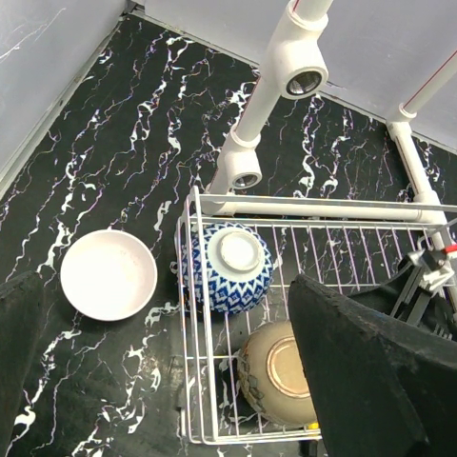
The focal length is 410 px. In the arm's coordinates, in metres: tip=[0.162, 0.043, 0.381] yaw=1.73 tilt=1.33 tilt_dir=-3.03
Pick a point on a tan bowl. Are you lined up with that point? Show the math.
Tan bowl: at (269, 366)
Where the gripper would land if it went straight down: (108, 382)
Offset right in the image ≈ 0.148 m
Offset up in the image ≈ 0.008 m
Image right, in the arm's axes = (cos(yaw), sin(yaw)) = (cos(1.73), sin(1.73)) = (-0.159, 0.987)
Image up, in the arm's axes = (-sin(yaw), cos(yaw)) = (-0.987, -0.159)
Move = offset right * image right + offset up * image up = 0.148 * (-0.159, 0.987) + 0.008 * (-0.987, -0.159) = (-0.031, 0.145) m
Target = tip + move = (0.162, 0.043) + (-0.031, 0.145) = (0.131, 0.188) m
Distance to move = sqrt((-0.031)^2 + 0.145^2) = 0.148 m
Lined up (within 0.02 m)? 0.148 >= 0.02, so no
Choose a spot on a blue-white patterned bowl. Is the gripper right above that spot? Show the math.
Blue-white patterned bowl: at (239, 256)
Where the gripper would land if it went straight down: (108, 382)
Offset right in the image ≈ 0.131 m
Offset up in the image ≈ 0.128 m
Image right, in the arm's axes = (cos(yaw), sin(yaw)) = (cos(1.73), sin(1.73)) = (-0.159, 0.987)
Image up, in the arm's axes = (-sin(yaw), cos(yaw)) = (-0.987, -0.159)
Move = offset right * image right + offset up * image up = 0.131 * (-0.159, 0.987) + 0.128 * (-0.987, -0.159) = (-0.147, 0.109) m
Target = tip + move = (0.162, 0.043) + (-0.147, 0.109) = (0.015, 0.152) m
Distance to move = sqrt((-0.147)^2 + 0.109^2) = 0.183 m
Lined up (within 0.02 m)? 0.183 >= 0.02, so no
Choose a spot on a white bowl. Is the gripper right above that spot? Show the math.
White bowl: at (109, 264)
Where the gripper would land if it went straight down: (108, 382)
Offset right in the image ≈ -0.009 m
Offset up in the image ≈ 0.139 m
Image right, in the arm's axes = (cos(yaw), sin(yaw)) = (cos(1.73), sin(1.73)) = (-0.159, 0.987)
Image up, in the arm's axes = (-sin(yaw), cos(yaw)) = (-0.987, -0.159)
Move = offset right * image right + offset up * image up = -0.009 * (-0.159, 0.987) + 0.139 * (-0.987, -0.159) = (-0.136, -0.031) m
Target = tip + move = (0.162, 0.043) + (-0.136, -0.031) = (0.026, 0.012) m
Distance to move = sqrt((-0.136)^2 + (-0.031)^2) = 0.139 m
Lined up (within 0.02 m)? 0.139 >= 0.02, so no
